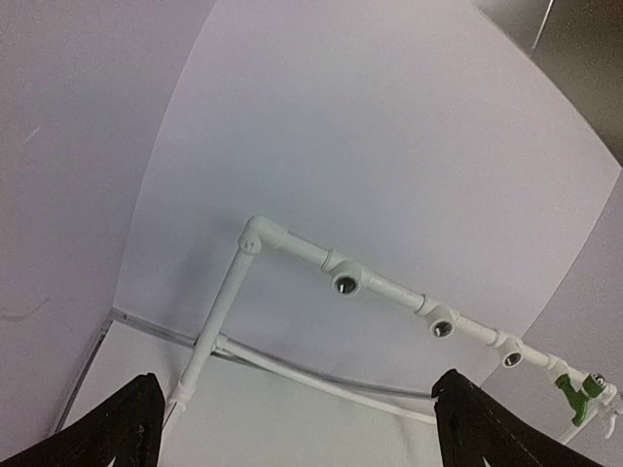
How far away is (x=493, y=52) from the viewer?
0.533 meters

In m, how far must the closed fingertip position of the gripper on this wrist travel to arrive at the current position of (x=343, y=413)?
0.710

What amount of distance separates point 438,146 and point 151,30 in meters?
0.534

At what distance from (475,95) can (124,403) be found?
0.705m

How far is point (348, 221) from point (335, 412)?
1.437ft

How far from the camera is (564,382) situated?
39.4 cm

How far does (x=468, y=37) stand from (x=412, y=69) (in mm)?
150

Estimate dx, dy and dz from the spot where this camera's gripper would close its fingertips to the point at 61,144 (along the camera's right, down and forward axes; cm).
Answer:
(-20.8, -12.3, 13.3)

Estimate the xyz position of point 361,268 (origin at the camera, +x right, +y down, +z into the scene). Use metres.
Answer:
(0.072, 0.050, 0.405)

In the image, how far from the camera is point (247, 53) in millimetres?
503

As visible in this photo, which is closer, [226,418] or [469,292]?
[226,418]

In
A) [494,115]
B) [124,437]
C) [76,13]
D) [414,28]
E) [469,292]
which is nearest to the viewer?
[124,437]

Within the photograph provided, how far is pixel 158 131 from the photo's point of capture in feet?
1.744

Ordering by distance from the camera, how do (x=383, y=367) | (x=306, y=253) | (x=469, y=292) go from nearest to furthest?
(x=306, y=253), (x=469, y=292), (x=383, y=367)

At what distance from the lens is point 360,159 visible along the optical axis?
598 millimetres

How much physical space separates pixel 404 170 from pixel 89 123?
535mm

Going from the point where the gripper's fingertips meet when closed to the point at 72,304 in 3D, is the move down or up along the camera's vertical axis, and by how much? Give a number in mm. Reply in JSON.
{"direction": "down", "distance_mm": 56}

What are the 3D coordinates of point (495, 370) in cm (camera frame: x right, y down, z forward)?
(66.2, 49.0, 93.5)

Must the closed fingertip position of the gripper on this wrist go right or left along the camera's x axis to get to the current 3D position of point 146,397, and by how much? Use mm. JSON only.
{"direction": "left", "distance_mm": 47}

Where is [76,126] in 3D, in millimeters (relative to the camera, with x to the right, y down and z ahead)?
(-203, -90, 240)

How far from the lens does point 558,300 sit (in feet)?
2.650

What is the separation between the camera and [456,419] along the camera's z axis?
81 millimetres

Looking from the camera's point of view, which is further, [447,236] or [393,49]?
[447,236]

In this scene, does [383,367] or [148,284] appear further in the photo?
[383,367]

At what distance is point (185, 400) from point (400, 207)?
55.8 cm

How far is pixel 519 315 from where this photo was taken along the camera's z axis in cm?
83.1

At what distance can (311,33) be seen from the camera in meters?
0.499
